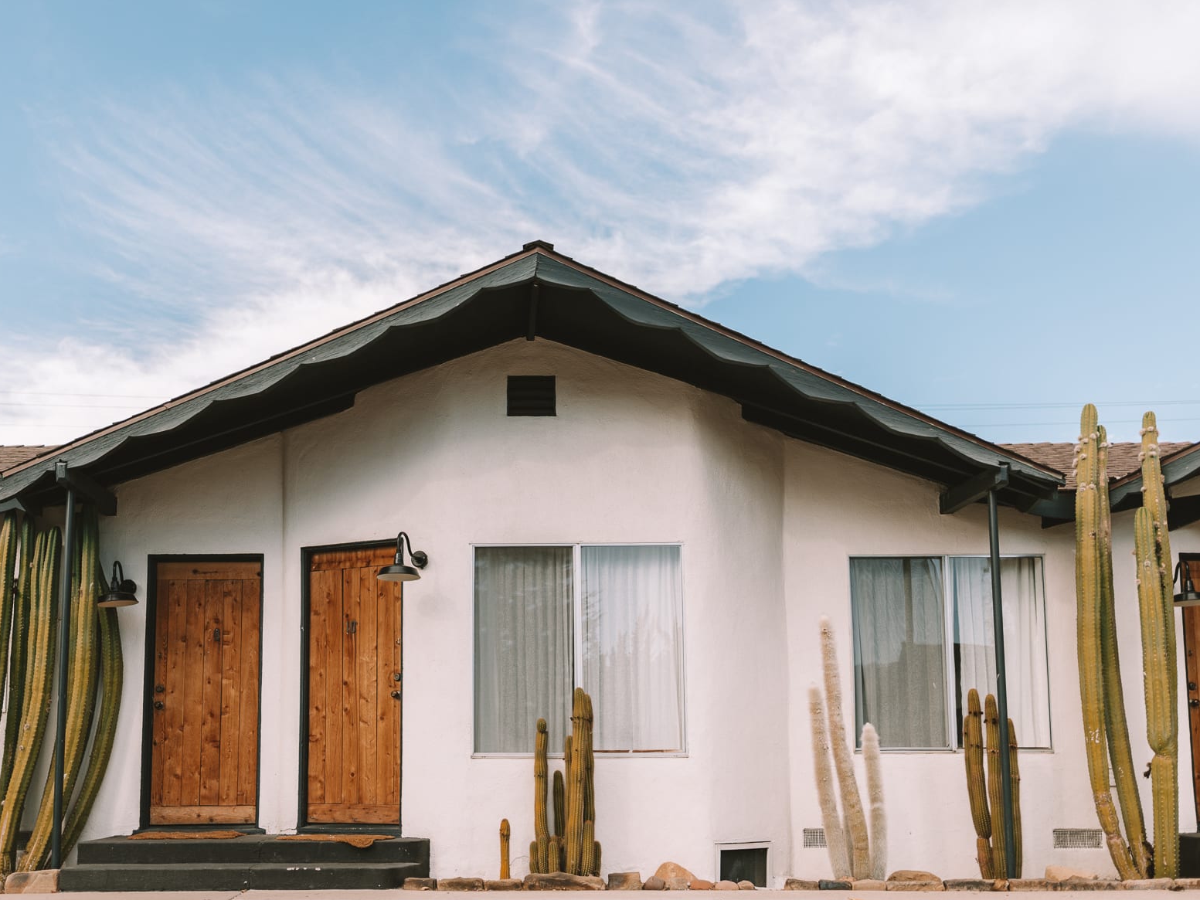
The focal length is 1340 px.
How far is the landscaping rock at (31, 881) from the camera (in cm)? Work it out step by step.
Edges: (4, 881), (57, 881)
Actual size ≈ 37.7 cm
Size in pixels = 57 - 4 = 53 px
Depth = focal length · actual size / size in pixels = 1340 · 37.7 / 53 = 953.2 cm
